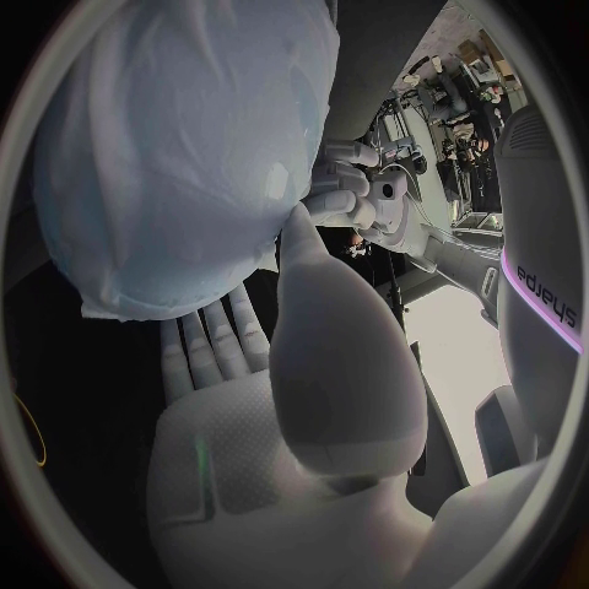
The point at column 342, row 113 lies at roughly 0.292 meters from the camera.
